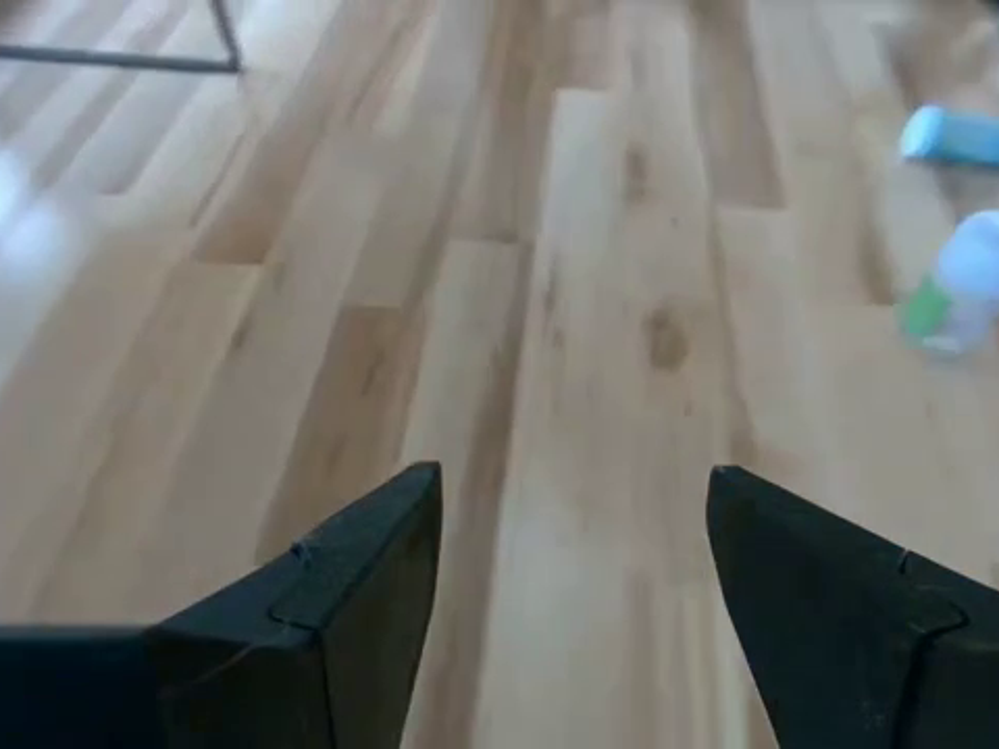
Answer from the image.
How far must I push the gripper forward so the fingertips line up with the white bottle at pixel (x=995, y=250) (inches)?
6.6in
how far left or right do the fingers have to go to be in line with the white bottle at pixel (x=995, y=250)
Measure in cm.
17.2cm right
